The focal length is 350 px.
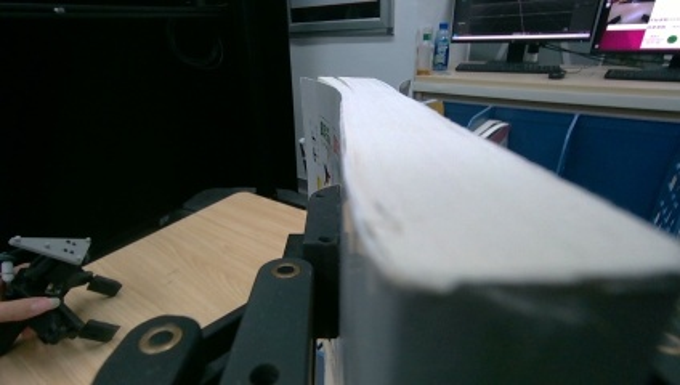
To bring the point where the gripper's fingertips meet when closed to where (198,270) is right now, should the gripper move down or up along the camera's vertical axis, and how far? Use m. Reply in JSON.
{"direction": "down", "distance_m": 0.123}

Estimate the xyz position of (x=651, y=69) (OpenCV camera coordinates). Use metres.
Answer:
(1.201, -0.470, 1.326)

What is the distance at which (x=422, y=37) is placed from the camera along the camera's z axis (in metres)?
1.48

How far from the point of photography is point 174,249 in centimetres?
64.0

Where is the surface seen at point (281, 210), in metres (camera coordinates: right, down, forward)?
(-0.123, 0.040, 0.754)

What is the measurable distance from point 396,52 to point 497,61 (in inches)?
21.03

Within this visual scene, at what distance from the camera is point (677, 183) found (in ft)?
0.95

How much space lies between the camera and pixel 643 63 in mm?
1413

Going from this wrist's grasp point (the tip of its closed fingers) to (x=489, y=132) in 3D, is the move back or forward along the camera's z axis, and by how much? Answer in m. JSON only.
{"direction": "forward", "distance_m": 0.231}

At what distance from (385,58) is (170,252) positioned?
1.29 meters

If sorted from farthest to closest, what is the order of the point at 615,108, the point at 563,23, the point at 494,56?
the point at 494,56 > the point at 563,23 > the point at 615,108

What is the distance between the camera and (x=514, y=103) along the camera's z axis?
1343 mm

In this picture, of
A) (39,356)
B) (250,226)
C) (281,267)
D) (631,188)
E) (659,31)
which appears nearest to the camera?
(281,267)

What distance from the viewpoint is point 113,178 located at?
4.896 feet

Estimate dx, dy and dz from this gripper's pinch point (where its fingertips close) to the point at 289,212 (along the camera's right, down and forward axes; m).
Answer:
(-0.114, 0.037, 0.636)

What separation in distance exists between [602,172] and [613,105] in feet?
3.51

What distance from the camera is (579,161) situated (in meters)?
0.36

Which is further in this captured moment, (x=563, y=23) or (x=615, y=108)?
(x=563, y=23)

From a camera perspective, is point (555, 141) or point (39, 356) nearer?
point (555, 141)

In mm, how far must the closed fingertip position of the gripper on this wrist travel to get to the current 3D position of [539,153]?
341

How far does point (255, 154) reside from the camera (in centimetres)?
182.2

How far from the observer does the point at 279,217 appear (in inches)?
28.77

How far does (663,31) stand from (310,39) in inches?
56.76

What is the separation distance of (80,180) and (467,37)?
1.84 metres

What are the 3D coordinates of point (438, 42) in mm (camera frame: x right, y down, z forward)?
(450, -674, 1559)

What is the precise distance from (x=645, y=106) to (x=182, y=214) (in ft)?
6.70

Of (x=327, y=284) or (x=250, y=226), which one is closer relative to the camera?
(x=327, y=284)
